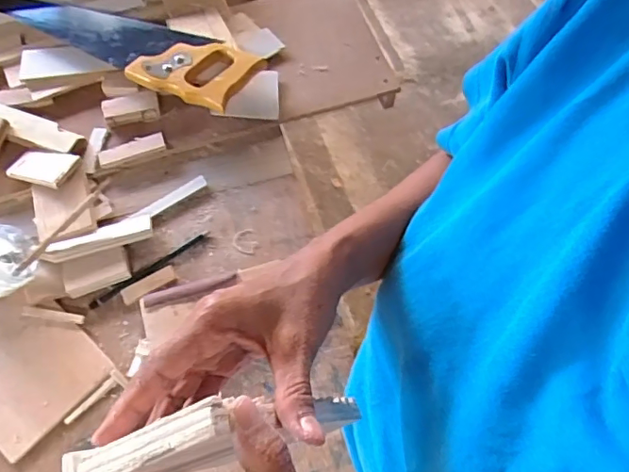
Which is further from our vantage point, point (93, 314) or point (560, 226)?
point (93, 314)

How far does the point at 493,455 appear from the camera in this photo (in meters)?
0.239

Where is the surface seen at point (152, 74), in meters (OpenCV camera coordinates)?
(-0.203, -0.201, 0.663)

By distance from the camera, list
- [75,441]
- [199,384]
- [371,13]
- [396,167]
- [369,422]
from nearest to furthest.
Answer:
[199,384] < [369,422] < [75,441] < [396,167] < [371,13]

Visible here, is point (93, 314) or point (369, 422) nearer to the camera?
point (369, 422)

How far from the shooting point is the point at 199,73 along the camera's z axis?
68.4 cm

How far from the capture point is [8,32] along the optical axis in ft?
2.520

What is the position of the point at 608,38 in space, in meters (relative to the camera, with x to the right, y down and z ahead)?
(0.126, -0.085, 0.231)

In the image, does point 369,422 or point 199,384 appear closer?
point 199,384

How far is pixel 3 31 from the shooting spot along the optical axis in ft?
2.519

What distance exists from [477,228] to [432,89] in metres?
1.721

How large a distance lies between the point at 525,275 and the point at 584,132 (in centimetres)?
6.7

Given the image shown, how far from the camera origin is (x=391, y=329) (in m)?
0.329

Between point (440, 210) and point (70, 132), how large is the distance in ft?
1.733

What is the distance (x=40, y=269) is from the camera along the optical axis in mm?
574

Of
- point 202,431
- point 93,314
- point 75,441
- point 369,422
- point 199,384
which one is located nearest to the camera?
point 202,431

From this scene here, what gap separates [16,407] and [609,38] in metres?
0.574

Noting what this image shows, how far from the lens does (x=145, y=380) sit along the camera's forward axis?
0.244 metres

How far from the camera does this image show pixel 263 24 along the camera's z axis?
762 mm

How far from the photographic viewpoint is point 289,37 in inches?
29.65

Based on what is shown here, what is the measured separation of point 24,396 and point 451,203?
467mm

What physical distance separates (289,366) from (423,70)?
187.1cm

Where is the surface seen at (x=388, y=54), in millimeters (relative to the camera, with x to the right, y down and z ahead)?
(290, -718, 2118)
